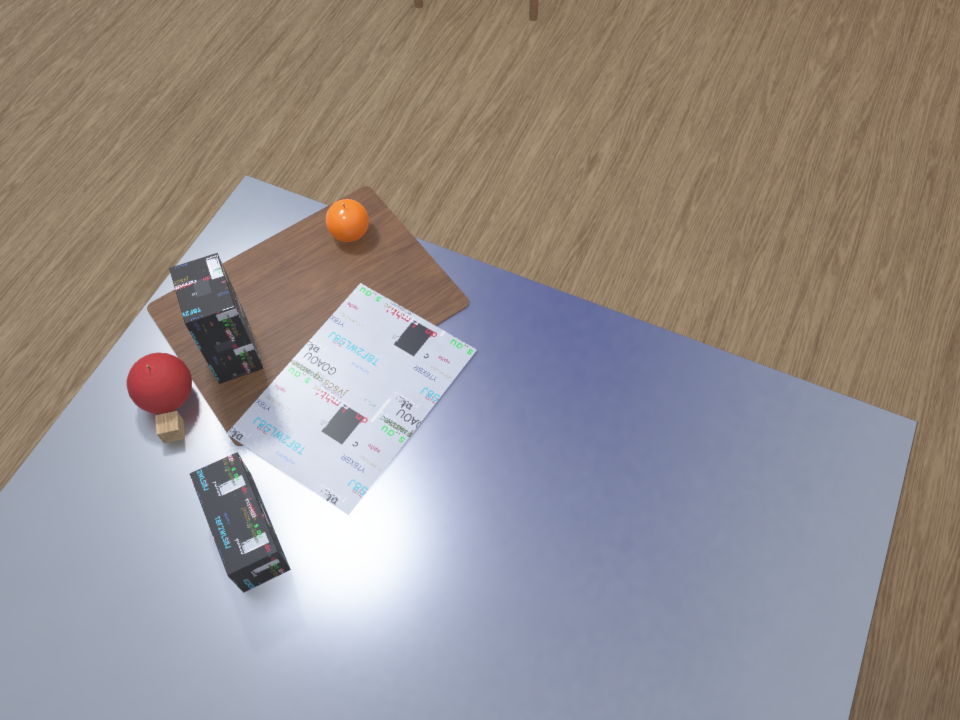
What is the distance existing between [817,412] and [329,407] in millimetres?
669

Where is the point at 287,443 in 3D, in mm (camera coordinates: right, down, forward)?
(-259, 112, 1161)

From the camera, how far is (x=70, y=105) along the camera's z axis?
103.39 inches

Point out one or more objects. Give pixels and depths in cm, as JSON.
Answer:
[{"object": "cube", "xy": [170, 427], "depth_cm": 114.6}]

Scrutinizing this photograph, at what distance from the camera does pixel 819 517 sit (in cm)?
110.7

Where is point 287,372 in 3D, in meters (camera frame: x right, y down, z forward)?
(-0.271, 0.018, 1.216)

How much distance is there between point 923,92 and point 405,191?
5.267 ft

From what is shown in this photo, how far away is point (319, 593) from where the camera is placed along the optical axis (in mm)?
1064

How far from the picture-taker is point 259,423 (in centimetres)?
117.6

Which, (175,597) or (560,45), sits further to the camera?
(560,45)

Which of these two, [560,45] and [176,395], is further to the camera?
[560,45]

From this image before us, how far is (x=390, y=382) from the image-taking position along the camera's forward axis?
1.21m

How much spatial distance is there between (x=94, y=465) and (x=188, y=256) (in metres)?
0.35

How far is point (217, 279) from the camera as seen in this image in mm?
1102

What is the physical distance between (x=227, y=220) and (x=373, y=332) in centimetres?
32.0

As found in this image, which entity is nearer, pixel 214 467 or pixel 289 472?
pixel 214 467

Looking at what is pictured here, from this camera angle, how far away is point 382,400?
3.912 feet

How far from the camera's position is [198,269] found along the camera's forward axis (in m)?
1.11
